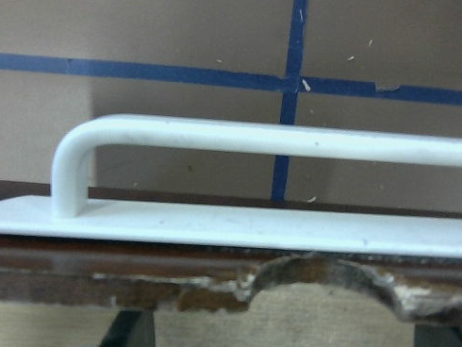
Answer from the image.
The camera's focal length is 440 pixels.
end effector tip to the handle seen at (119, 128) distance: 8.7cm
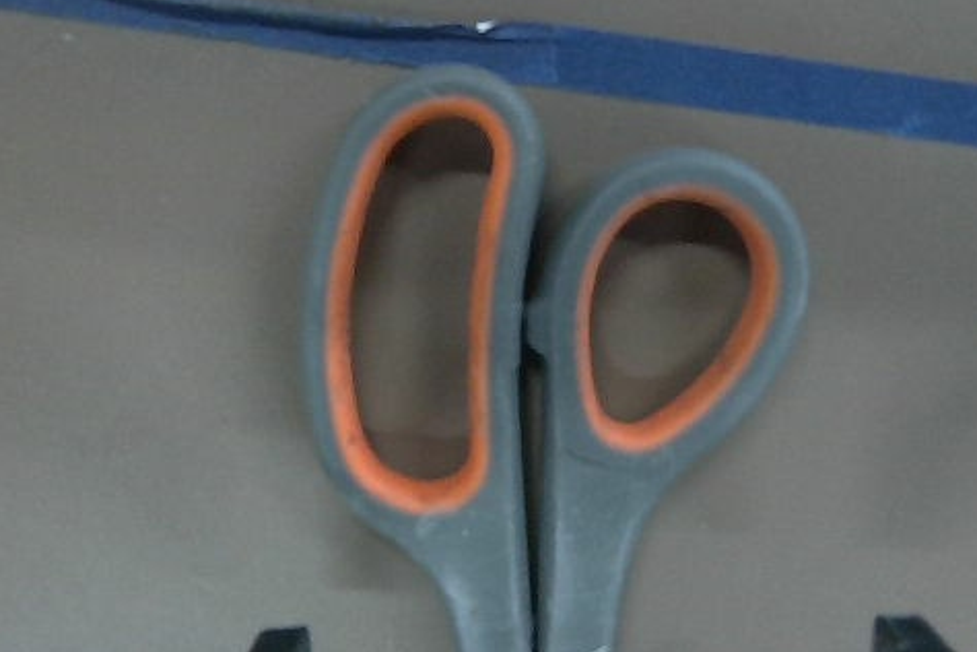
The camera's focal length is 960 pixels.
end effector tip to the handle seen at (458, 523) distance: 3.1cm
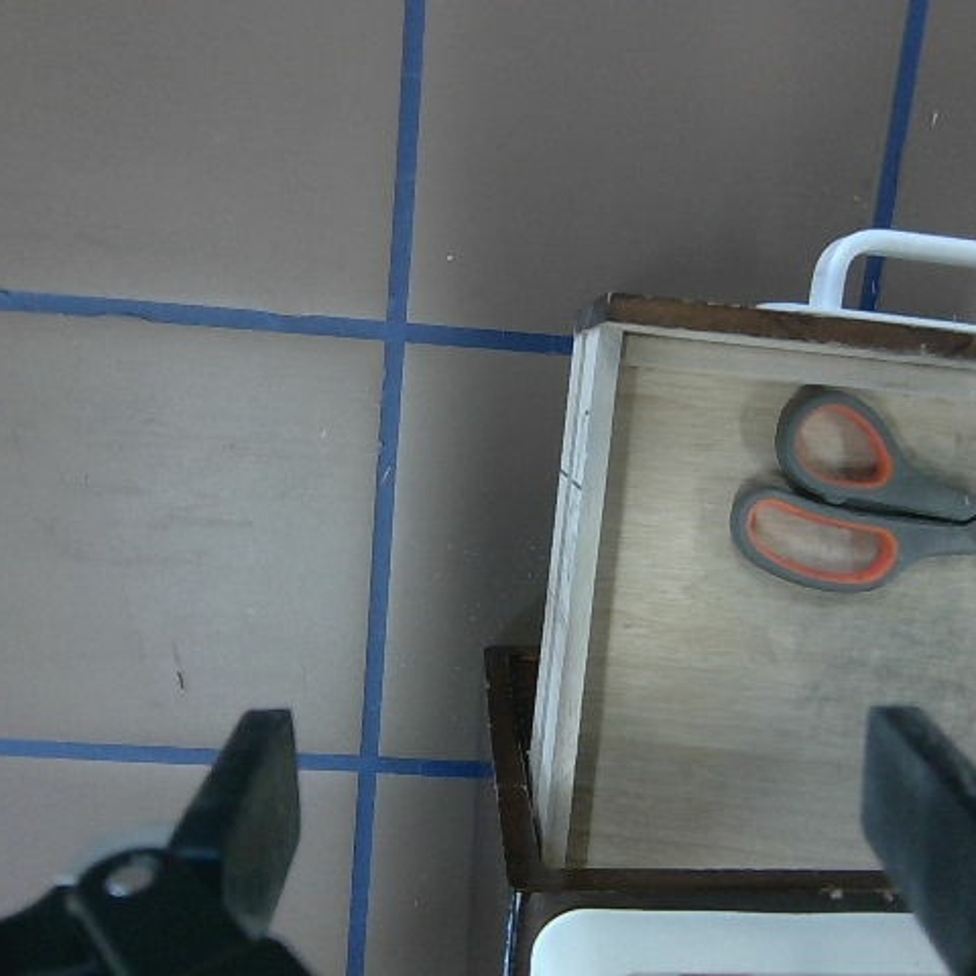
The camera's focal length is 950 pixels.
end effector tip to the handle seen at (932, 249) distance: 25.4cm
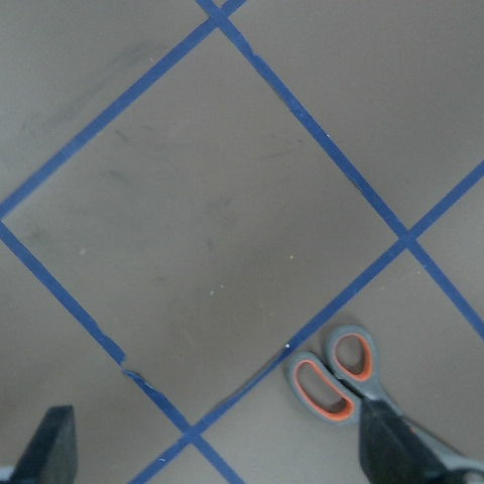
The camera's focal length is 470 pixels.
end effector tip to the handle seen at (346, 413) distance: 27.0cm
